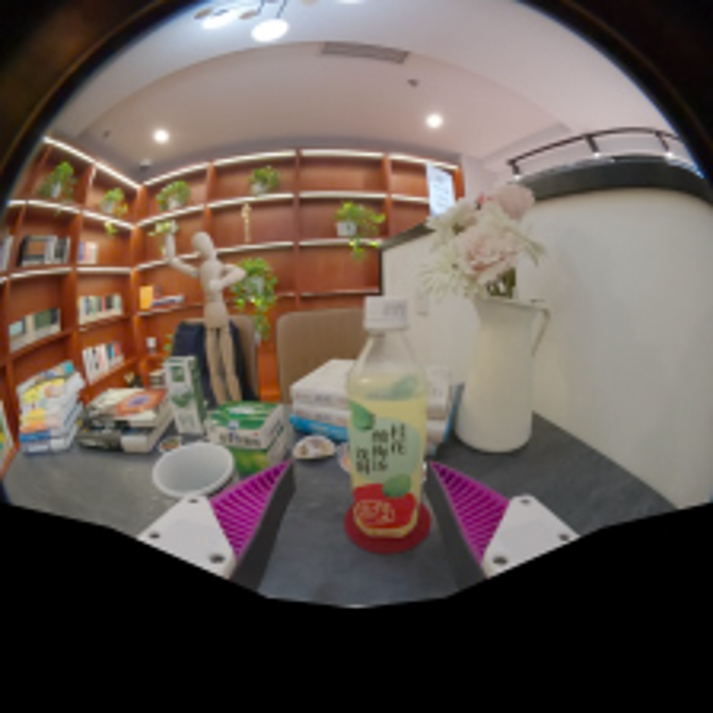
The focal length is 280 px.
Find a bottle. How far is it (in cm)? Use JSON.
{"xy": [383, 383], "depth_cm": 16.7}
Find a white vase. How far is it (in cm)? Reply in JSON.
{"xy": [494, 402], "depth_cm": 32.6}
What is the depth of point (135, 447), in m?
0.31
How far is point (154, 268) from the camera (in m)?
2.08
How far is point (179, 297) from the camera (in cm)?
216.5
